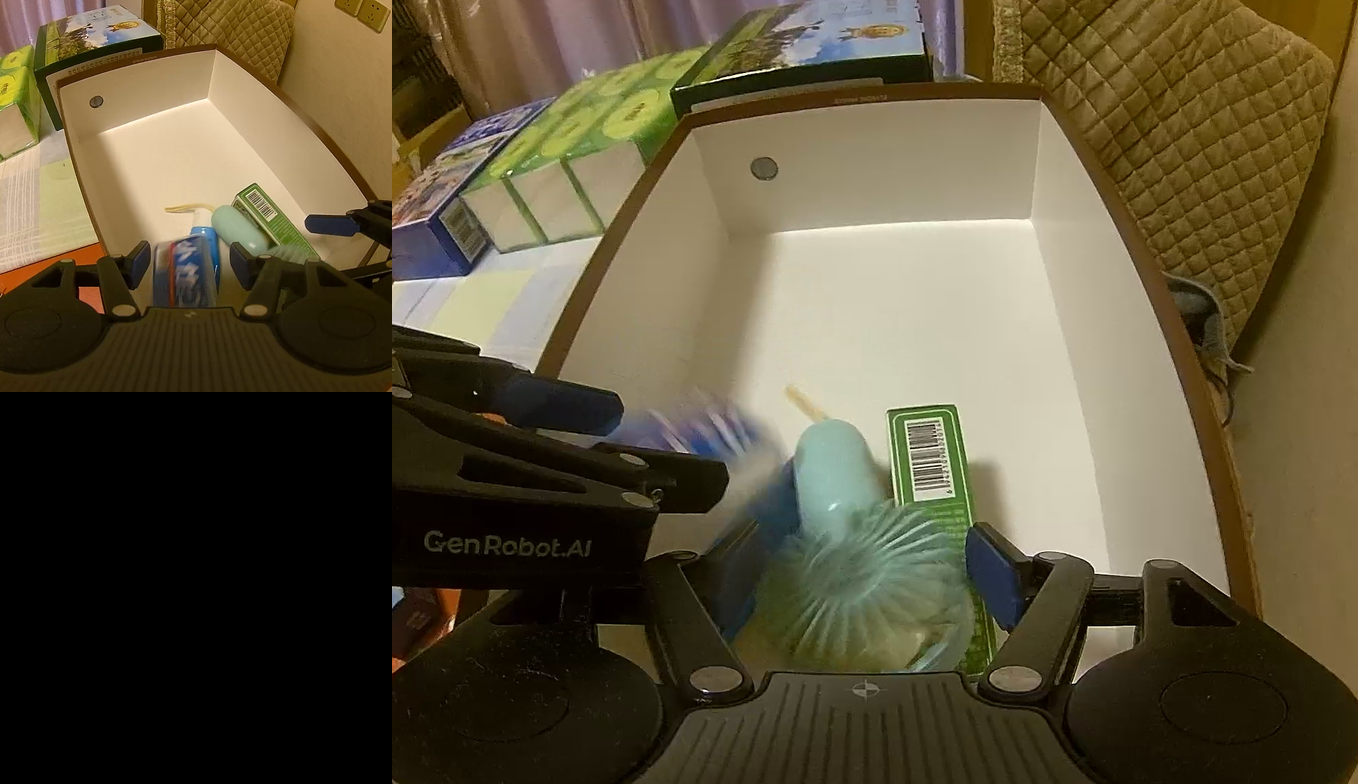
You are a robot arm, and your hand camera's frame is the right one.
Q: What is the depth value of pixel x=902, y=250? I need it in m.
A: Roughly 0.362 m.
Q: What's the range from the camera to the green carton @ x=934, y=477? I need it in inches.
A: It's about 7.8 in away.
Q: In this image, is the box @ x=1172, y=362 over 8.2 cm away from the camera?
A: Yep
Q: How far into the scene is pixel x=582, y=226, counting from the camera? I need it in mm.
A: Maybe 423 mm.
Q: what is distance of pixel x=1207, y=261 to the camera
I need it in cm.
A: 54.2 cm.
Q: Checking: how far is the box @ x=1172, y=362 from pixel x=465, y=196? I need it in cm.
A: Close to 60.7 cm.
